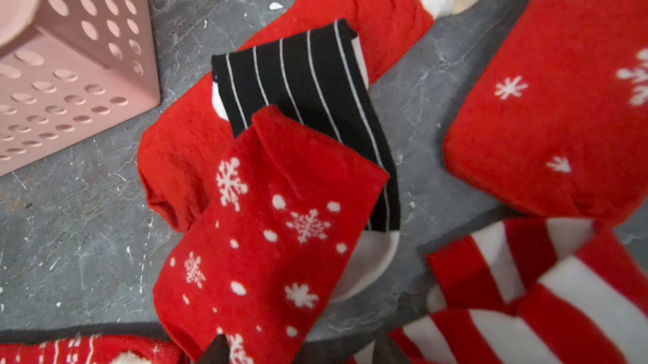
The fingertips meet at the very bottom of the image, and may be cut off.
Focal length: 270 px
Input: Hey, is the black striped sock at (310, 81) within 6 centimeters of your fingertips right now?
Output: no
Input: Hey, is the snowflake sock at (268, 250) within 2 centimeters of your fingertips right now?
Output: no
